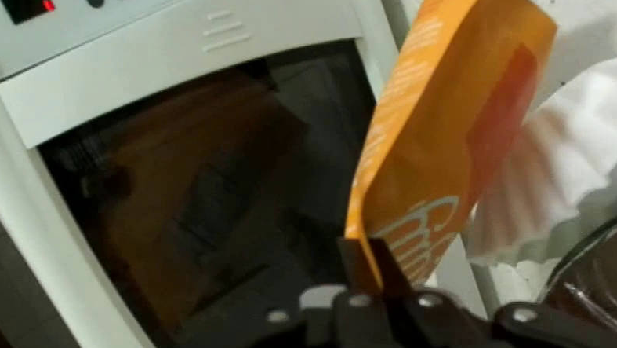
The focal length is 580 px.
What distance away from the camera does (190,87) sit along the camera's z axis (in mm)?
296

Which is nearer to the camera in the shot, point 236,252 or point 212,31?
point 212,31

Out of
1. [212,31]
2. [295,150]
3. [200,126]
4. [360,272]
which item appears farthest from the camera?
[295,150]

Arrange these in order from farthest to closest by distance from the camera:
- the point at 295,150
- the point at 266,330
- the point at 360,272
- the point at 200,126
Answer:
the point at 295,150 > the point at 200,126 > the point at 360,272 > the point at 266,330

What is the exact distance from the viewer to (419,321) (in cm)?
12.1

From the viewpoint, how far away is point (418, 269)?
0.183m

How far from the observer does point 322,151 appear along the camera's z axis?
0.355 meters

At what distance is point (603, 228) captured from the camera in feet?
0.908

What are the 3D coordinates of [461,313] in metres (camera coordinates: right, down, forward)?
(0.033, 0.030, 0.126)

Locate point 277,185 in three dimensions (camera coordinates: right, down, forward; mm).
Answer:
(-19, 7, 343)

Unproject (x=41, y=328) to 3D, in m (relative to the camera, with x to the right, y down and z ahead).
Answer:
(-0.264, 0.153, 0.538)

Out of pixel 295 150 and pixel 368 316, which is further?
pixel 295 150

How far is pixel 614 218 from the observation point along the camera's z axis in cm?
27.5

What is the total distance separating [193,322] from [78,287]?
0.071 metres

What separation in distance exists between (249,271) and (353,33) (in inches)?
5.85

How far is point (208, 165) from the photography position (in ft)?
1.030

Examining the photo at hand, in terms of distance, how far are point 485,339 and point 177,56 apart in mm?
204

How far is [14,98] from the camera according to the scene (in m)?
0.248

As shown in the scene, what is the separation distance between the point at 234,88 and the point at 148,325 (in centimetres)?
13.6

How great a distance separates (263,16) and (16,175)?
0.141 m

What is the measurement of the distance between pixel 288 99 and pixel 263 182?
0.164ft

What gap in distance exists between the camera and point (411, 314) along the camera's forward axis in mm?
124

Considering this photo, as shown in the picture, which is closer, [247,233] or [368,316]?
[368,316]
